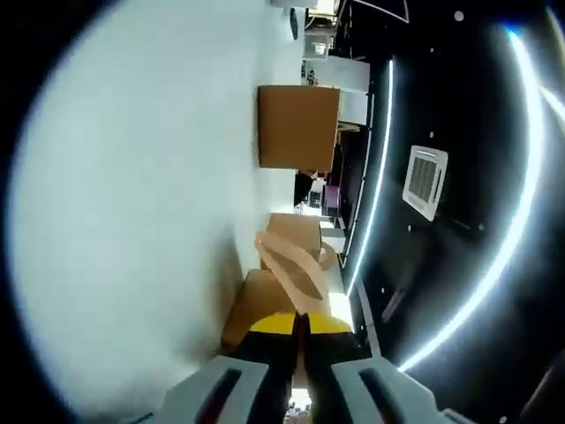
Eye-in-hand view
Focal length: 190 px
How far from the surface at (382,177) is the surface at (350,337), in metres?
It comes to 4.124 m.
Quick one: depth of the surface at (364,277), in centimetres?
I'd estimate 441.2 cm.
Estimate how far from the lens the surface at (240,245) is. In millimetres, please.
I'd estimate 163 mm.
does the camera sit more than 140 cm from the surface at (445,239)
yes
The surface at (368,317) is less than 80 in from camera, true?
no
